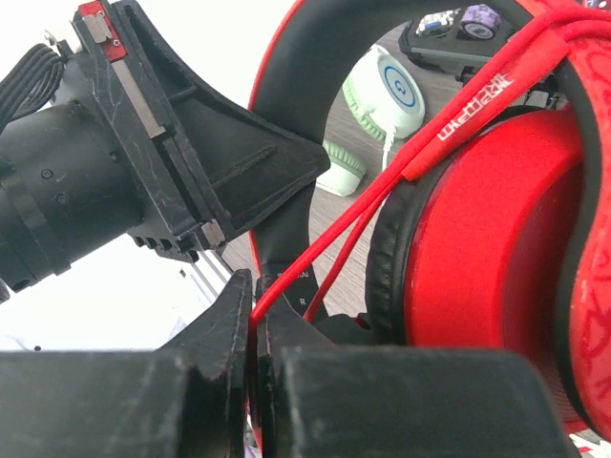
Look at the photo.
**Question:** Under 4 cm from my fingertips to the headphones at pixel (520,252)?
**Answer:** No

